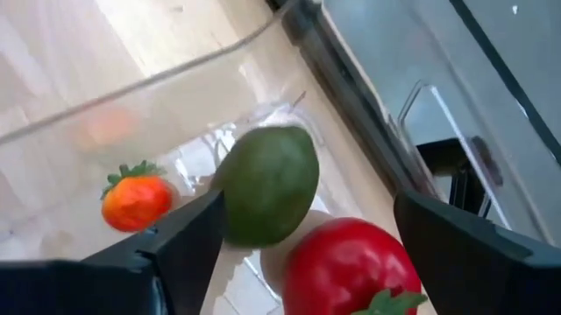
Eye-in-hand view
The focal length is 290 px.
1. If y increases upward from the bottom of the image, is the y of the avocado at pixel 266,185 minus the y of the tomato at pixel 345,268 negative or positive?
positive
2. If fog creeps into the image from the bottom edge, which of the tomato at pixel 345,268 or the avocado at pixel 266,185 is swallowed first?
the tomato
